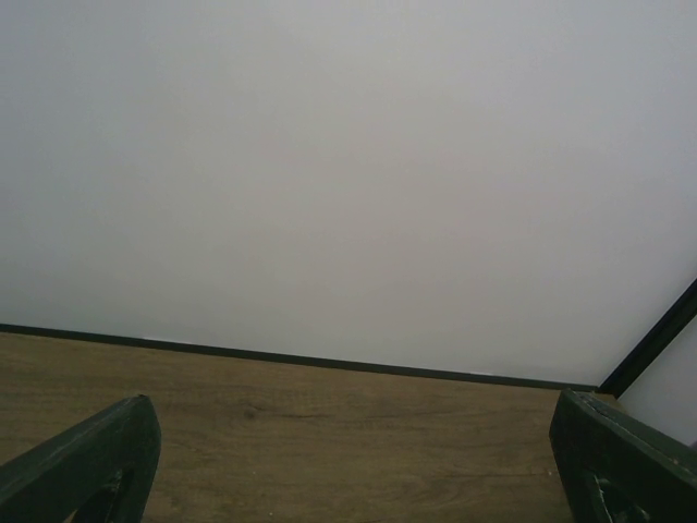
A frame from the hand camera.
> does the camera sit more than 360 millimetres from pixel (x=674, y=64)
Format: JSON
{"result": true}
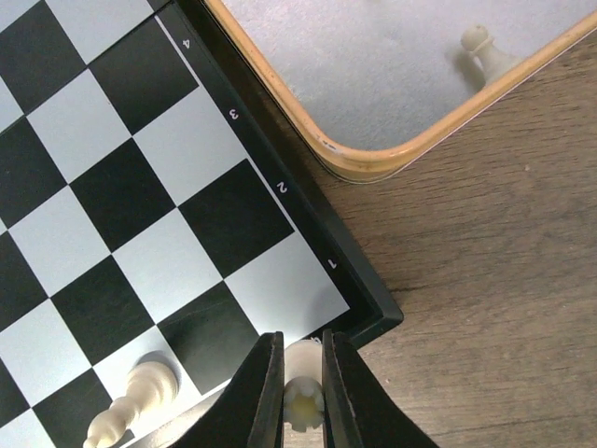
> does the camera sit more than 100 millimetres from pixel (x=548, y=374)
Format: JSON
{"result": true}
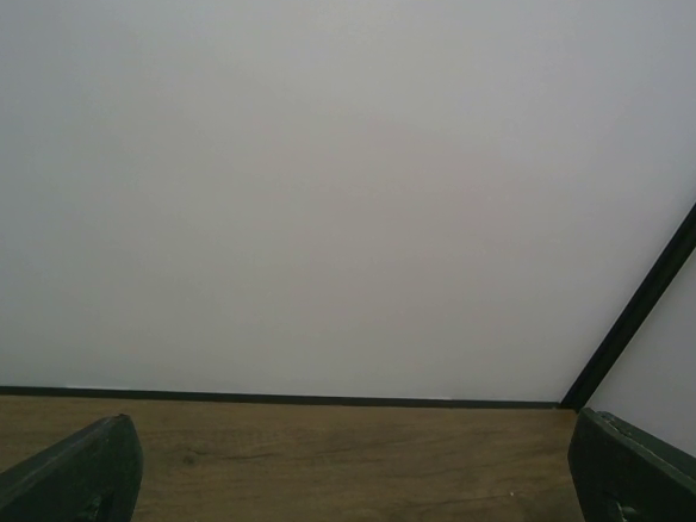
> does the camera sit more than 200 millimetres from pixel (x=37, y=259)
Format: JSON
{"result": true}
